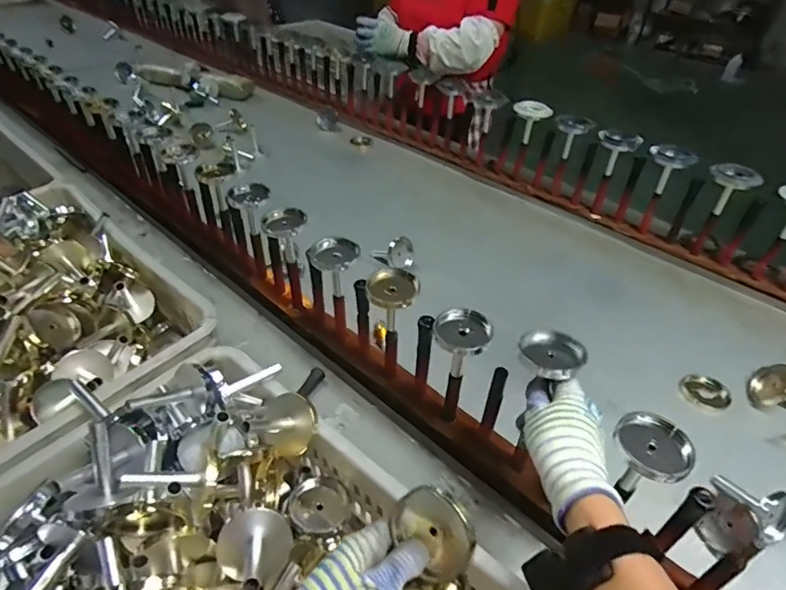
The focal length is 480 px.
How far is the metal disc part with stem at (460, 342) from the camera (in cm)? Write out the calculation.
Edges: (457, 308), (457, 377)
Actual size ≈ 8.0 cm
Size in pixels = 377 − 308 = 69 px
Depth = focal length × actual size ÷ size in pixels = 480 × 8.0 ÷ 69 = 55.7 cm
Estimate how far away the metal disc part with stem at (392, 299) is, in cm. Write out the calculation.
Edges: (418, 279), (386, 328)
Actual size ≈ 7.4 cm
Size in pixels = √((418 − 386)² + (328 − 279)²) = 59 px
Depth = focal length × actual size ÷ size in pixels = 480 × 7.4 ÷ 59 = 60.2 cm
